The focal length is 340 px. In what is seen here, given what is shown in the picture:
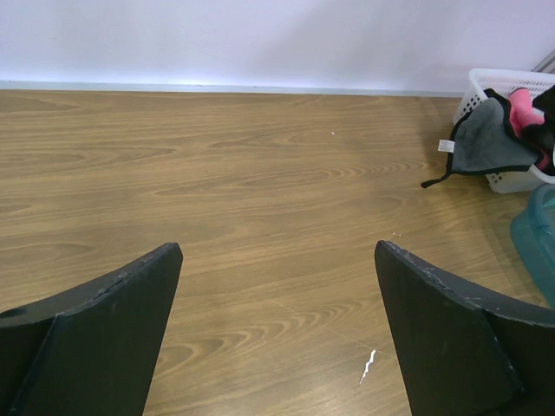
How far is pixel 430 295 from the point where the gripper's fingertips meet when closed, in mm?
71

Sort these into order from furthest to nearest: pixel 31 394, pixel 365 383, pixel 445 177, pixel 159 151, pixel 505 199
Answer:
pixel 505 199 > pixel 445 177 > pixel 159 151 > pixel 365 383 > pixel 31 394

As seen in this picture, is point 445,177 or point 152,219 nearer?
point 152,219

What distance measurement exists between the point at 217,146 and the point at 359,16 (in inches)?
12.64

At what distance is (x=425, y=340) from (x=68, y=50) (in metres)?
0.586

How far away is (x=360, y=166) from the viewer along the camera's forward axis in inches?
23.24

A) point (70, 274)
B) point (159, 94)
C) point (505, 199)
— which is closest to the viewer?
point (70, 274)

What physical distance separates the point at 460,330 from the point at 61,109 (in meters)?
0.573

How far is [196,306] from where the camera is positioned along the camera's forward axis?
0.407 m

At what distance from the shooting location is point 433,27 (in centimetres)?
62.0

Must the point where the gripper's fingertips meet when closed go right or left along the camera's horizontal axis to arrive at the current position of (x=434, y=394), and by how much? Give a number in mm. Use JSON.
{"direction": "right", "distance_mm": 45}

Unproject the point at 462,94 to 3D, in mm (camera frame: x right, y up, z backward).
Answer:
(433, 263, -793)

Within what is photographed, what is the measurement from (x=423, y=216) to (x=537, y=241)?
0.176 meters

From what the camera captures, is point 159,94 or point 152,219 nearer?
point 152,219

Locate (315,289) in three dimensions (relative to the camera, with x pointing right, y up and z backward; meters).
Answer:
(0.048, -0.114, -0.458)

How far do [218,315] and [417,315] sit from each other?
34.0 cm

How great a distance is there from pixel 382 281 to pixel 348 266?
0.356 meters

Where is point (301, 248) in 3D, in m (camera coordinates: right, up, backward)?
(0.031, -0.061, -0.482)

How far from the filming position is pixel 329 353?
1.381ft

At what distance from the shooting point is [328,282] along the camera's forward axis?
0.467 m

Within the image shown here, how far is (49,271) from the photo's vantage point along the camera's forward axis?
15.02 inches

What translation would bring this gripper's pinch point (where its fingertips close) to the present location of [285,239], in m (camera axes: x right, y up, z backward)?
(0.010, -0.031, -0.333)

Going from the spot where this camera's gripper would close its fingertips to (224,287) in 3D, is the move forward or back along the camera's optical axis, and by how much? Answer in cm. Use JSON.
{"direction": "forward", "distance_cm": 27.7}

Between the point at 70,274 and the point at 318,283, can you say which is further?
the point at 318,283

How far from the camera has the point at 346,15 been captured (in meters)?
0.552

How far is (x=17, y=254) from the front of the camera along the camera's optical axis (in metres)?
0.382

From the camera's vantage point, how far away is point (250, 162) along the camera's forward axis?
1.746ft
